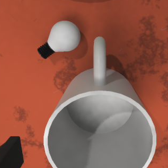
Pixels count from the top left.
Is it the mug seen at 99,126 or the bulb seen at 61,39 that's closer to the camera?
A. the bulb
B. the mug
A
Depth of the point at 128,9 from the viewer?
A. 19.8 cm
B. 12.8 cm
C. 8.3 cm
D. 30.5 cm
A
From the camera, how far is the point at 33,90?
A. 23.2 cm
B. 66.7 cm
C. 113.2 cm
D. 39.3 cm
A
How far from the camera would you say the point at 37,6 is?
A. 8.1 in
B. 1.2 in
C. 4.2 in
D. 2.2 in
A
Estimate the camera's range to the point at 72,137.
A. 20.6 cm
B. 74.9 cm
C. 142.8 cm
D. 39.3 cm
A
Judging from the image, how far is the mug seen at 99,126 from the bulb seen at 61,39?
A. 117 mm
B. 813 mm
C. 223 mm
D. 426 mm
A
